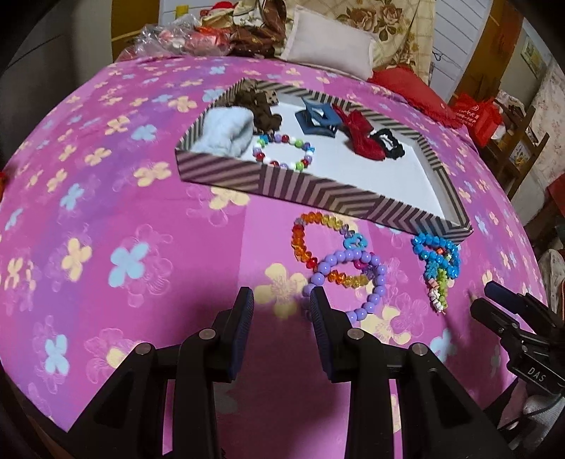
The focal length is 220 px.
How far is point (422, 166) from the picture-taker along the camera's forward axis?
0.978 ft

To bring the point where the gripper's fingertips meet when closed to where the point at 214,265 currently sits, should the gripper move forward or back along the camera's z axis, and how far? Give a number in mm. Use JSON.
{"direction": "forward", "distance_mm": 21}

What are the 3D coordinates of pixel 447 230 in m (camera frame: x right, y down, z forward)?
(0.180, -0.008, 0.188)

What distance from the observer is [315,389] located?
0.117 meters

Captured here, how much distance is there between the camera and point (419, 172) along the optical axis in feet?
0.941

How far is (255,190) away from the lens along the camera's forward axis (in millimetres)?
187

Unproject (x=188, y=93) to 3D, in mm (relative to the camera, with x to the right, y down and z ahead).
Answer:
(-171, -261, 302)

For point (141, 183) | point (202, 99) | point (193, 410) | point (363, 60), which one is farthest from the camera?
point (363, 60)

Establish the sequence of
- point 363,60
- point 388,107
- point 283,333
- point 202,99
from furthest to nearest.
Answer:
point 363,60 → point 388,107 → point 202,99 → point 283,333

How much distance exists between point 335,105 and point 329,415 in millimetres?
352

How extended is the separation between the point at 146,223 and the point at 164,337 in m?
0.095

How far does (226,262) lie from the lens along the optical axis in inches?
6.09

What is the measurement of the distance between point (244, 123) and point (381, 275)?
0.632 ft

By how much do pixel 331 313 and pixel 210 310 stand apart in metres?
0.083

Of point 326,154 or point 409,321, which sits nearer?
point 409,321

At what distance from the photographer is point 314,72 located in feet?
1.574

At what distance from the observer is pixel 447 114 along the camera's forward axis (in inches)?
21.54

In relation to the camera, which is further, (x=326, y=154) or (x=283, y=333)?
(x=326, y=154)

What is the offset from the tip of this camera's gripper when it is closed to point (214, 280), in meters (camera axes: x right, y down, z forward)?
(-0.048, -0.005, 0.016)

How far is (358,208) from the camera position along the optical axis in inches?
7.35

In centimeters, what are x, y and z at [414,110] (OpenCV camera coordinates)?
(44.8, -43.1, 54.5)

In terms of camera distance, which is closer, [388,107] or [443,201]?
[443,201]

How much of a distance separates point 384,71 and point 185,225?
1.009m

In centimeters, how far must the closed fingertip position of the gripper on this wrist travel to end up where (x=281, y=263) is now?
3.6

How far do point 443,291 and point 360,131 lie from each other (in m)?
0.233

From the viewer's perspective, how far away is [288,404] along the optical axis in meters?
0.108

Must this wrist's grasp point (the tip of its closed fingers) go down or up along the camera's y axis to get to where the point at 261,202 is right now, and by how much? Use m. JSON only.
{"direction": "up", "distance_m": 0.065}
